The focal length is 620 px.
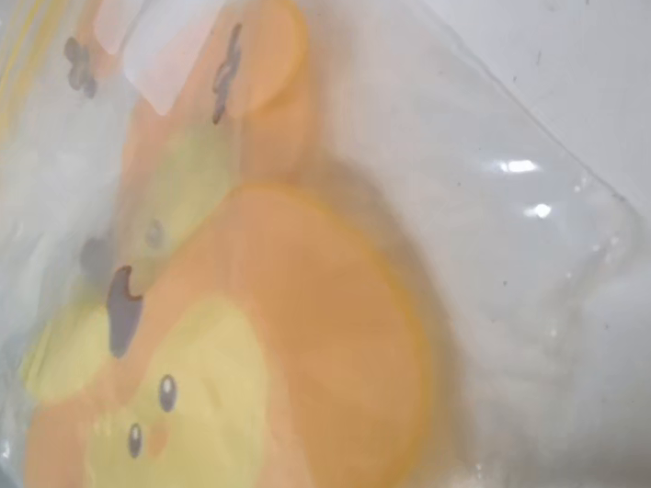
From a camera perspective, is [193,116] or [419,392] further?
[193,116]

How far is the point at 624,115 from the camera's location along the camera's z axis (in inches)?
4.25

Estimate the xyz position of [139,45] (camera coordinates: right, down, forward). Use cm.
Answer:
(-5.1, -5.3, 19.8)

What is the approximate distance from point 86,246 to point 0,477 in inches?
3.43

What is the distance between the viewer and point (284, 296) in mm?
145

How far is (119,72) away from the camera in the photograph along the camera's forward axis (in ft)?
0.666

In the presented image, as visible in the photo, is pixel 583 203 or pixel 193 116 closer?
pixel 583 203

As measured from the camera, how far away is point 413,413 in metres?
0.126

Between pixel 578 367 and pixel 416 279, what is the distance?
0.038m

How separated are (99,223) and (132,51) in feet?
0.159

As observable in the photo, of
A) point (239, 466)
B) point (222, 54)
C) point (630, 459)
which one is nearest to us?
point (630, 459)

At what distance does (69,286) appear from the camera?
0.208 m

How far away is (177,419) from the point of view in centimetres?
15.7

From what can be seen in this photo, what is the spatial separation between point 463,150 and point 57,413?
0.146 meters

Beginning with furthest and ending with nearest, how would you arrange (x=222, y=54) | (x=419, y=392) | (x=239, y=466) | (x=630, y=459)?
(x=222, y=54) > (x=239, y=466) > (x=419, y=392) > (x=630, y=459)

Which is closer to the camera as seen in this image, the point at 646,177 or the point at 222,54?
the point at 646,177

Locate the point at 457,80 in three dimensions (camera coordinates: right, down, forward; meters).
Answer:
(0.029, -0.032, 0.130)

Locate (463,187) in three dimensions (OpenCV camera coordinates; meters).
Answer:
(0.029, -0.011, 0.126)

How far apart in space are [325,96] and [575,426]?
3.52 inches

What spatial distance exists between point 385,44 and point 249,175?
45mm

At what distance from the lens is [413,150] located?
0.440ft

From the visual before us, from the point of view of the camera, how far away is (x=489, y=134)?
0.124 meters

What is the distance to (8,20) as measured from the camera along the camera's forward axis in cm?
24.9
